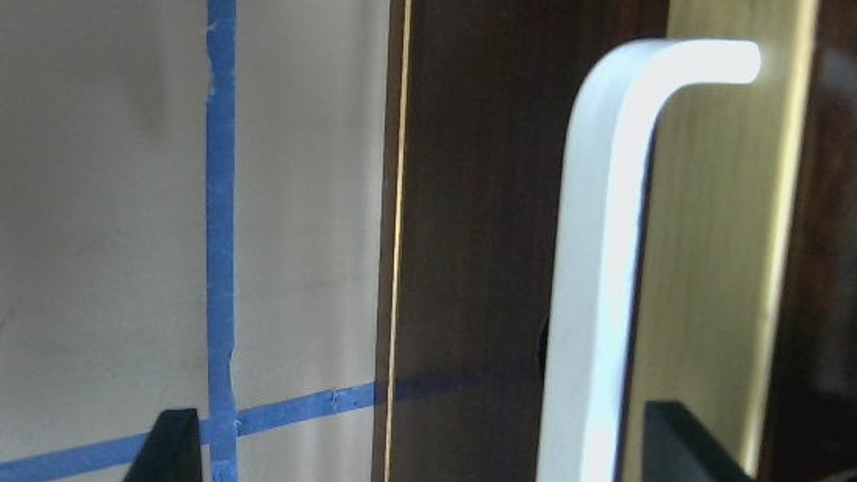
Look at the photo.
Q1. Sideways distance, fingertips to the brass plate near (740, 252)? A rough figure will do. Tell me briefly.
A1. From here, 2 in to the right.

Q2. After a 6 in push forward along its pointing axis, is the end effector still shy of the drawer near (482, 174)? Reply YES or NO.
A2. NO

Q3. How much do the fingers need to go left or right to get in line with the drawer near (482, 174)? A rough figure will do. Answer in a sentence.
A3. It comes to 1 in to the right.

Q4. Guess how far the white handle near (591, 299) is from the lens. A rough figure will do. Tell me briefly.
A4. About 5 in from the camera.

